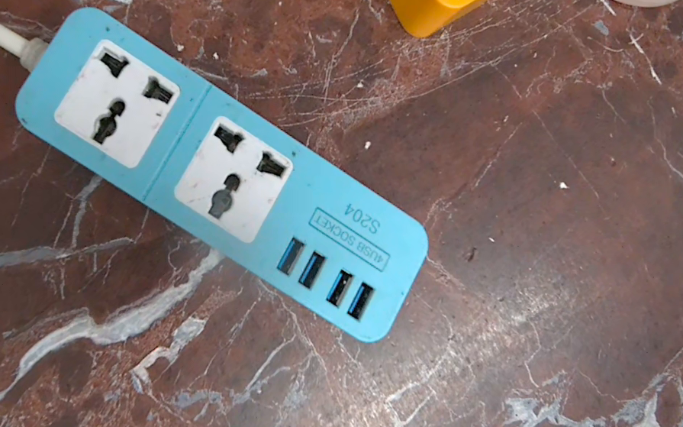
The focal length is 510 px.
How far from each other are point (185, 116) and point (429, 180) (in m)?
0.116

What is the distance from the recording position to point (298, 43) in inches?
8.89

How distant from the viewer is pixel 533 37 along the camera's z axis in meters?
0.262

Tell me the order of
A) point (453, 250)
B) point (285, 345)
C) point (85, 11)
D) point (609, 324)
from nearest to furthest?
point (85, 11) → point (285, 345) → point (453, 250) → point (609, 324)

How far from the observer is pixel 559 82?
0.265 m

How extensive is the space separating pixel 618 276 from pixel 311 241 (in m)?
0.162

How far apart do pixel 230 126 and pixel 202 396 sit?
0.105m

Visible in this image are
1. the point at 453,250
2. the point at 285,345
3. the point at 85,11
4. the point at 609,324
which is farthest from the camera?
the point at 609,324

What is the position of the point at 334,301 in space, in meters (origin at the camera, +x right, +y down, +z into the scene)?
(-0.004, 0.031, 0.199)

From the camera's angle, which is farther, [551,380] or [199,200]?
[551,380]

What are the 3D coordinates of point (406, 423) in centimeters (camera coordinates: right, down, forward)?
(2.6, 8.5, 23.6)

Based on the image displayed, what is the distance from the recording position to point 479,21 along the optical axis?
253mm

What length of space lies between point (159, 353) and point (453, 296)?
0.430ft

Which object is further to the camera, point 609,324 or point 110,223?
point 609,324

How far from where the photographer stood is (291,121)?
0.224 metres

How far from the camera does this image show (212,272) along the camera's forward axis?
21.1 cm

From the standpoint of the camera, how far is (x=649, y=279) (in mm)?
276

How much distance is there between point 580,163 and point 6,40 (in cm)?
26.2

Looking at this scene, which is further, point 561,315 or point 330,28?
point 561,315

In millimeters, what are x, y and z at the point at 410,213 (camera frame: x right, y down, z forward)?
(29, -1, 240)

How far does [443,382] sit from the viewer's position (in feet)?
0.794

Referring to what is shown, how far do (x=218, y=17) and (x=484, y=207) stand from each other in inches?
5.74

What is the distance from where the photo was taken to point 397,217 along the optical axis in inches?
8.06
